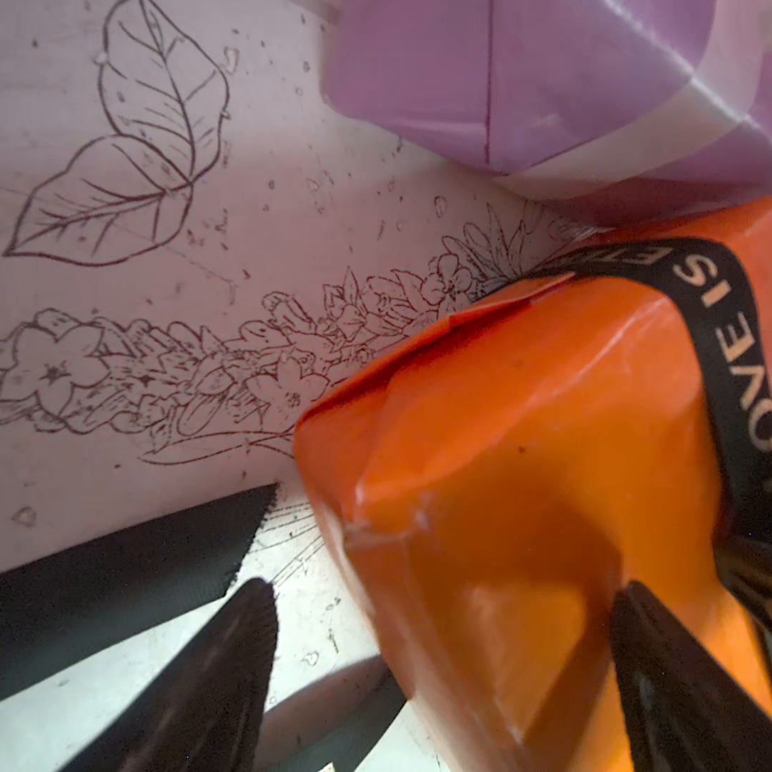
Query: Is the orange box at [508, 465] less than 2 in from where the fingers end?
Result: yes
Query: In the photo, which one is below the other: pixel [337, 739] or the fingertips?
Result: pixel [337, 739]
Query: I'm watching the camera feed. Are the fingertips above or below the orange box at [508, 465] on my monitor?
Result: below
